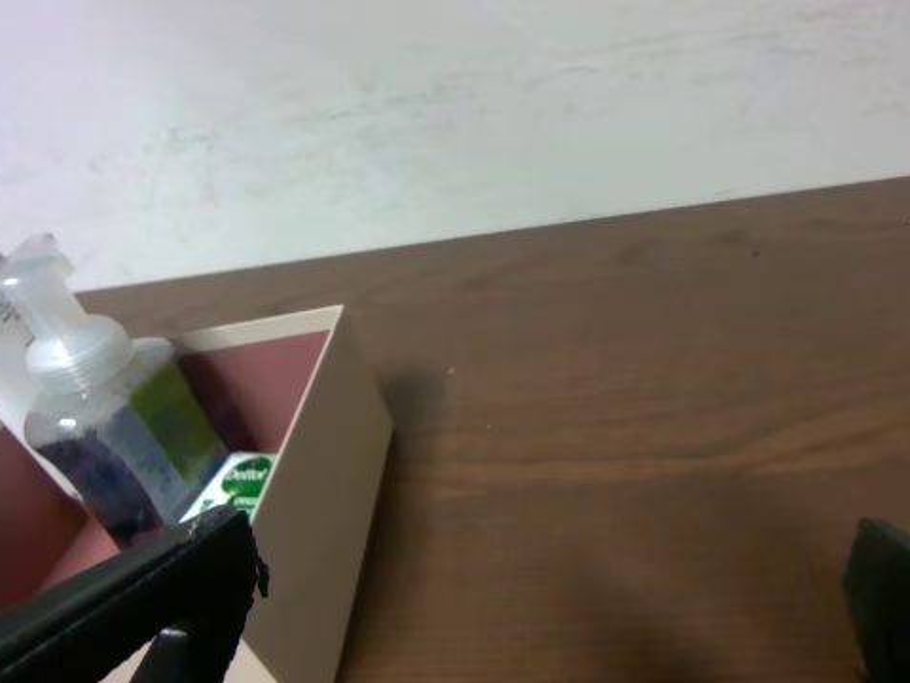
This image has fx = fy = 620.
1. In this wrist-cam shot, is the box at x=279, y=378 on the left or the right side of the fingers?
left
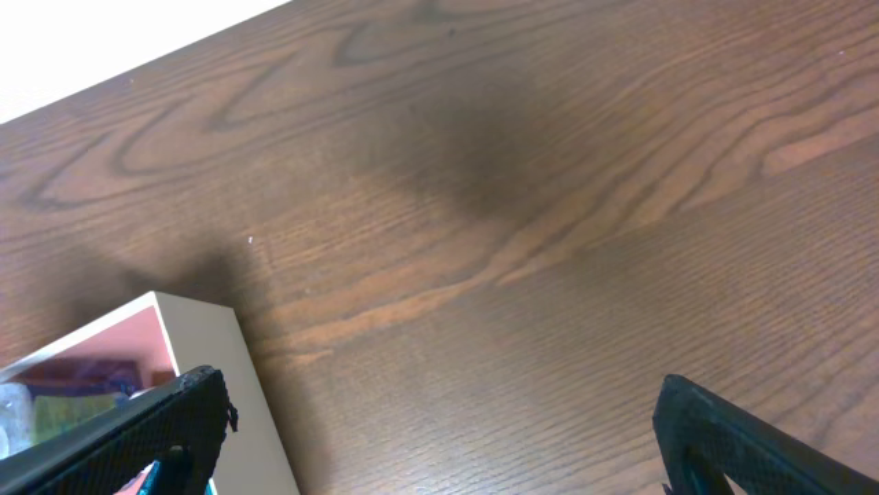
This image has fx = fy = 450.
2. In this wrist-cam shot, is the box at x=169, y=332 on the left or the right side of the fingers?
left
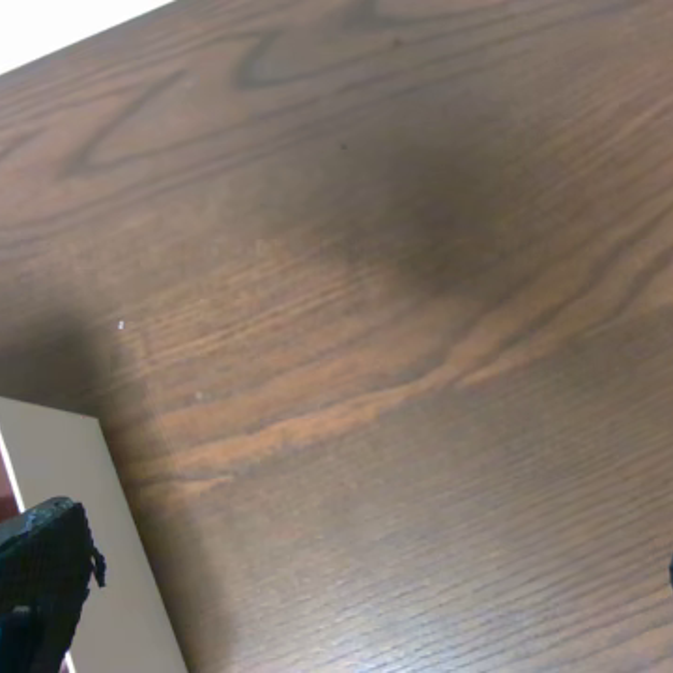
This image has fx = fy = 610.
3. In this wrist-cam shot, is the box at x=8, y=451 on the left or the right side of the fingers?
left
